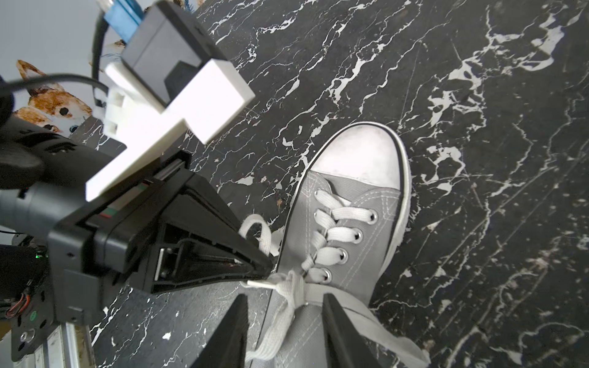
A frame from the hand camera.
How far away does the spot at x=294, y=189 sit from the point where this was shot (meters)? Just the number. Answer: 0.214
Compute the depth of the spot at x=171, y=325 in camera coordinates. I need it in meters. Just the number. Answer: 0.204
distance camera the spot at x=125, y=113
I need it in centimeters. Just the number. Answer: 9.9
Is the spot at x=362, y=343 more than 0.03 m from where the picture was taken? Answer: yes
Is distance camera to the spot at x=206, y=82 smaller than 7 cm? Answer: no
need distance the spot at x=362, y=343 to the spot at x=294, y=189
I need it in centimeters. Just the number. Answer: 15.5
